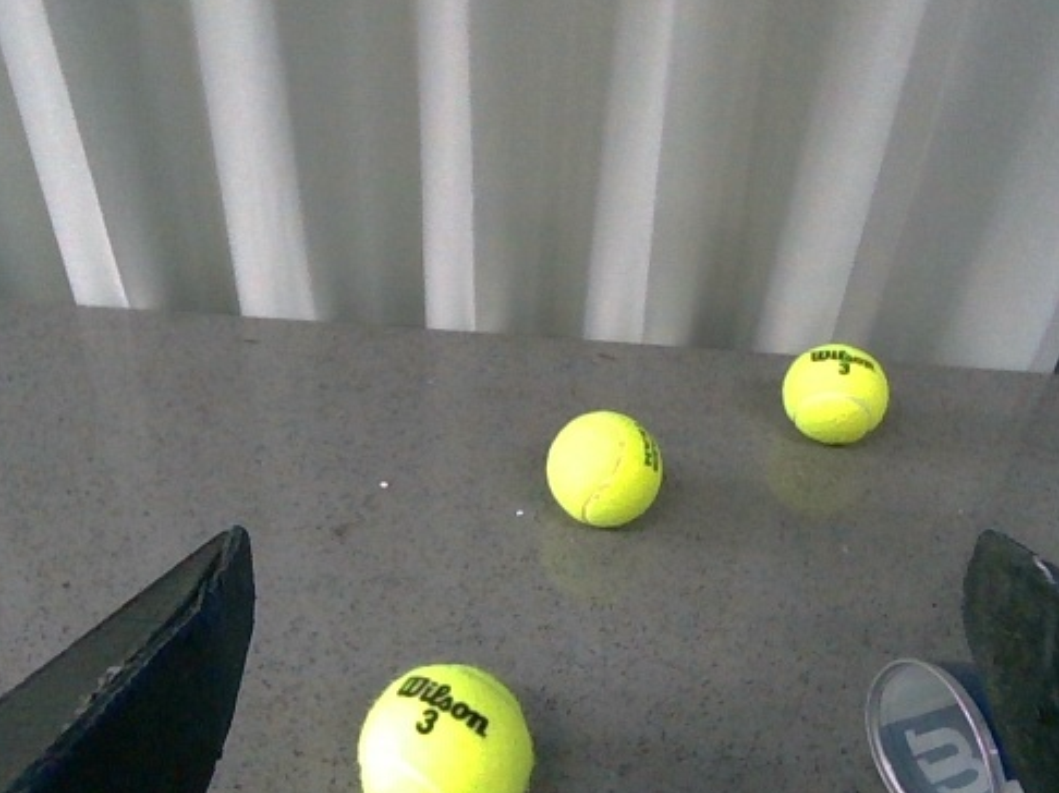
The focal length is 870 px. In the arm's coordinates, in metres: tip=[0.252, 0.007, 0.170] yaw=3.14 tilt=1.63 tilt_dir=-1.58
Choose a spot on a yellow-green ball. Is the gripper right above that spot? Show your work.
Yellow-green ball: pixel (443, 741)
Where the gripper would land: below the image
Error right in the image ≈ -0.031 m
Error up in the image ≈ 0.145 m
Image right, in the arm's axes = (cos(yaw), sin(yaw)) = (cos(3.14), sin(3.14)) = (-1.000, 0.002)
Image up, in the arm's axes = (-sin(yaw), cos(yaw)) = (-0.002, -1.000)
Move = error right · image right + error up · image up = -0.031 · (-1.000, 0.002) + 0.145 · (-0.002, -1.000) = (0.031, -0.145) m
Target = tip + move = (0.252, 0.007) + (0.031, -0.145) = (0.283, -0.138) m
Length of the move = √(0.031² + (-0.145)²) = 0.148 m
Lined up (within 0.02 m)? 0.148 ≥ 0.02, so no
